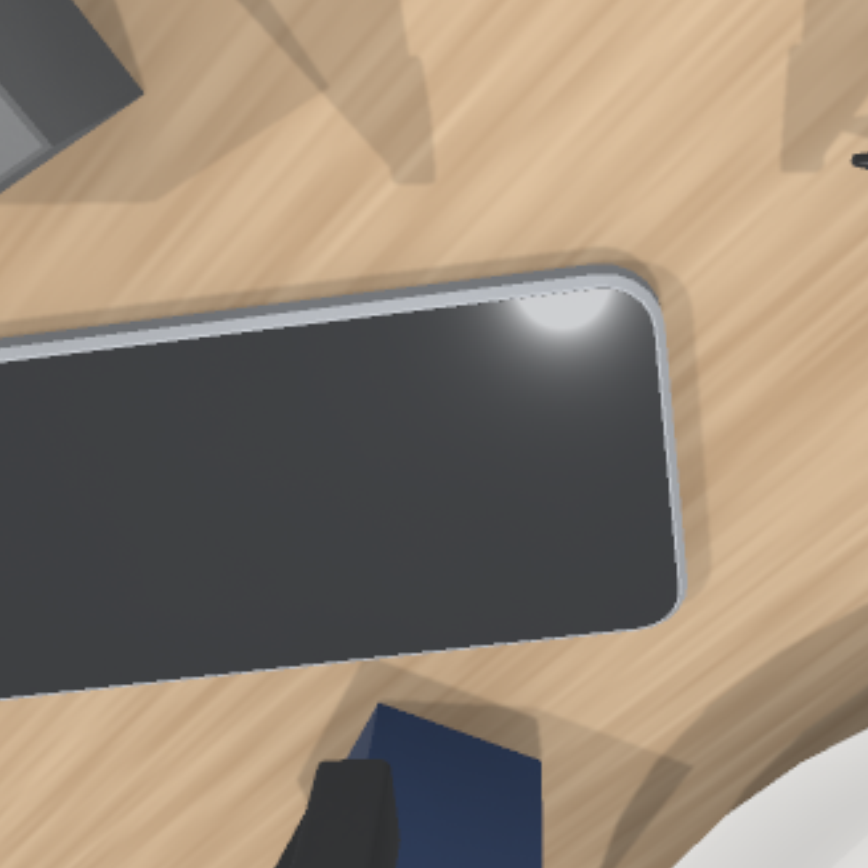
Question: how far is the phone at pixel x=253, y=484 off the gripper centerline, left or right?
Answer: Left: 6.7 cm.

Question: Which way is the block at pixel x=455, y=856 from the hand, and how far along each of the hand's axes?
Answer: Left: 3.1 cm; down: 9.2 cm; forward: 6.6 cm.

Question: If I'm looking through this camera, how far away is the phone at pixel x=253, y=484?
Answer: 18.7 cm.

